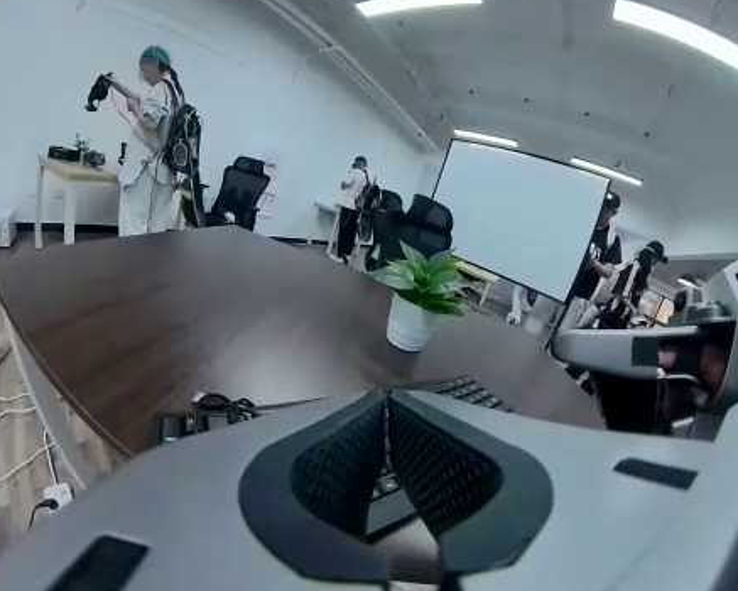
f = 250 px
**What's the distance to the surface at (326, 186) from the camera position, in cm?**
392.0 cm

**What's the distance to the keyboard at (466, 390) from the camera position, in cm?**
37.6 cm

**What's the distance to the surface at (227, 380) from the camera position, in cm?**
27.5 cm

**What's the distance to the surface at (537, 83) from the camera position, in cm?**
267.6 cm

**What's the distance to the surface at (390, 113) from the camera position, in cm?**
404.9 cm

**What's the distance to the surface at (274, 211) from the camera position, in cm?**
341.7 cm

